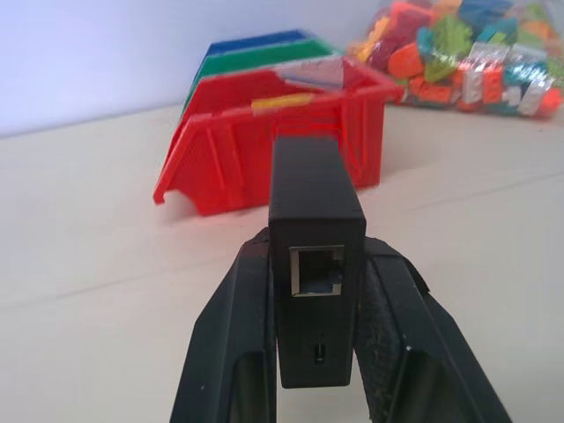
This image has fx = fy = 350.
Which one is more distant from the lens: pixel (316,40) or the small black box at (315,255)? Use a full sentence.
As for pixel (316,40) and the small black box at (315,255), the farther away is pixel (316,40).
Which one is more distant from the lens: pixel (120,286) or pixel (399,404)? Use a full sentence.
As for pixel (120,286) and pixel (399,404), the farther away is pixel (120,286).
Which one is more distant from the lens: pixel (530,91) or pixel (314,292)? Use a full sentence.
As for pixel (530,91) and pixel (314,292), the farther away is pixel (530,91).
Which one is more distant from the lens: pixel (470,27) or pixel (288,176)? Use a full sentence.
As for pixel (470,27) and pixel (288,176), the farther away is pixel (470,27).
